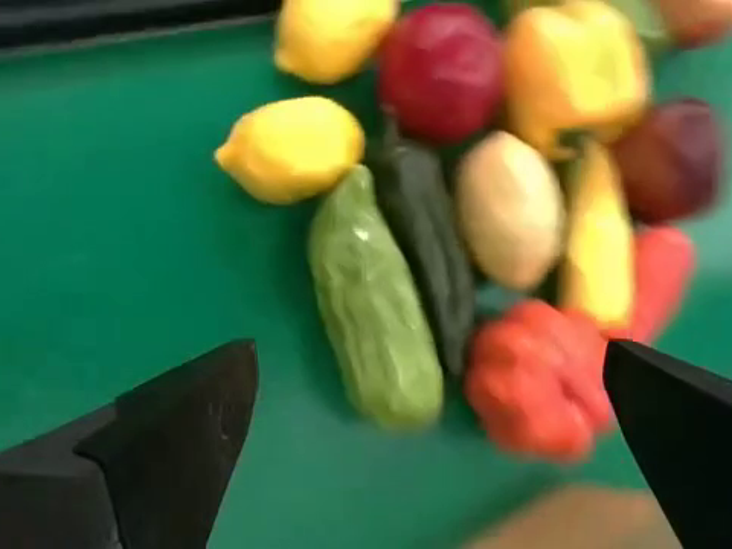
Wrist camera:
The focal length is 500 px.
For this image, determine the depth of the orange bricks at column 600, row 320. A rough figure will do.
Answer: no orange bricks in this image
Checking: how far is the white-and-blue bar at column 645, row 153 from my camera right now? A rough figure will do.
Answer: not in view
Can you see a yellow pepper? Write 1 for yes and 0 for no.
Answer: 1
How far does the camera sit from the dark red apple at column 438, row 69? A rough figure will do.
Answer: about 240 mm
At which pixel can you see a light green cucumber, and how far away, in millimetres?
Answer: column 369, row 298, 226 mm
